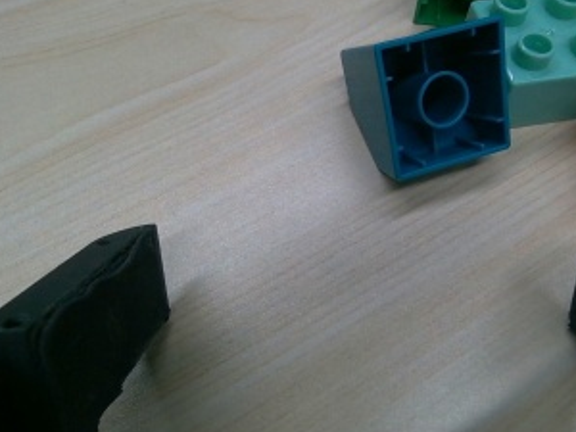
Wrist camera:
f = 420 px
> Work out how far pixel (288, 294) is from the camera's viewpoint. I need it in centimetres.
about 9.8 cm
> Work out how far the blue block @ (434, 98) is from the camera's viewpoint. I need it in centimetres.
about 10.3 cm
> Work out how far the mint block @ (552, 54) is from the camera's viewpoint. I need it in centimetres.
about 9.5 cm
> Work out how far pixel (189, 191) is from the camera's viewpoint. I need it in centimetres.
about 11.4 cm
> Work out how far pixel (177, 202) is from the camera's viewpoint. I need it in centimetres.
about 11.3 cm
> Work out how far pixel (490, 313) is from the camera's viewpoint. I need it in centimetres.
about 9.1 cm
